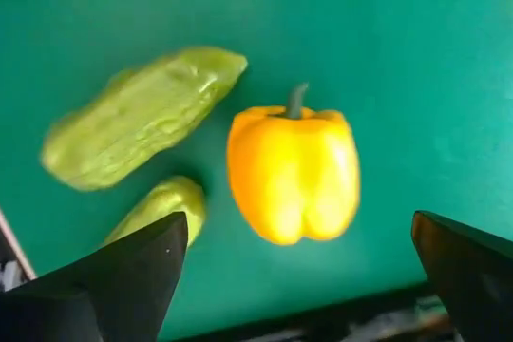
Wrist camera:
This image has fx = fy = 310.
Could you estimate how far the glossy yellow bell pepper is from the fingertips of the gripper? Round it. Write numbers in words.
Answer: Six centimetres.
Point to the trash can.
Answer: Not found.
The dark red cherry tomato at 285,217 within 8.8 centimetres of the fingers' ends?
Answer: Can't see any dark red cherry tomato.
